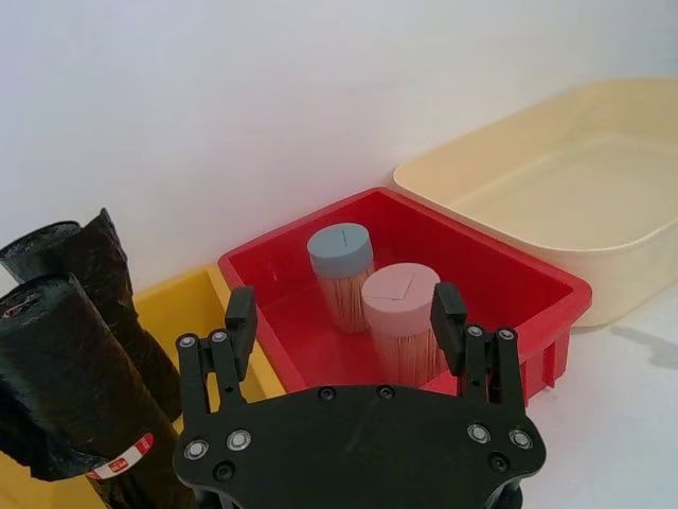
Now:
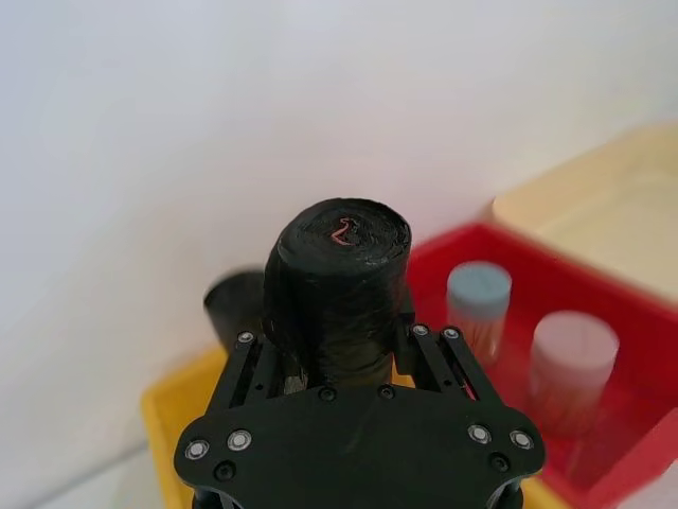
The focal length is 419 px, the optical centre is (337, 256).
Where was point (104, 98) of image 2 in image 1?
out of view
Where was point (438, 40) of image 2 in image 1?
[288, 58]
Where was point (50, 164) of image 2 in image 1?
out of view
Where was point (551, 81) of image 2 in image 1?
[436, 87]
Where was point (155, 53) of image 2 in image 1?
out of view
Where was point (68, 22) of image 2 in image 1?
out of view
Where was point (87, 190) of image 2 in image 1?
out of view
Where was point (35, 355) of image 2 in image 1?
out of view
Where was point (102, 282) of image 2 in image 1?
out of view
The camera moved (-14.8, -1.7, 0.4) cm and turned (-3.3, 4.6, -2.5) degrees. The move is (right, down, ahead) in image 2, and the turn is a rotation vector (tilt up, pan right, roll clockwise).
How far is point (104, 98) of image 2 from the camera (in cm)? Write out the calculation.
Match in image 1: out of view, so can't triangulate
Depth by eye ≈ 24.3 cm
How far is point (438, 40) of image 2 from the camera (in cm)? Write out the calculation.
Match in image 1: (288, 58)
Lens distortion: small
Without the rotation = (288, 58) rotated by (3.3, -4.6, 2.5) degrees = (261, 22)
Disparity in x = 261 - 438 = -177 px
Pixels from centre = 261 - 337 = -76 px
Depth = (focal length × move right - pixels from centre × move ahead) / disparity = (419 × (-14.8) - (-76) × 0.4) / (-177) = (-6201.2 - (-30.4)) / (-177) = -6170.8 / (-177) = 34.9 cm
